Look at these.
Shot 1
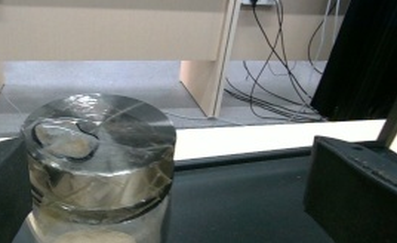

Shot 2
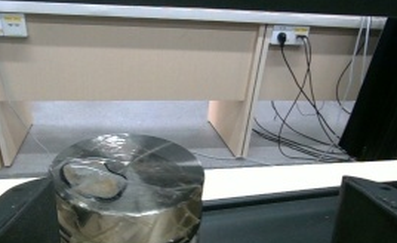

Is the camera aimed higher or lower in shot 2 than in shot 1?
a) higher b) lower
a
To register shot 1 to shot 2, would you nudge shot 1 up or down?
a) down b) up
a
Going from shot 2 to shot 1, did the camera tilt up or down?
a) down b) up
a
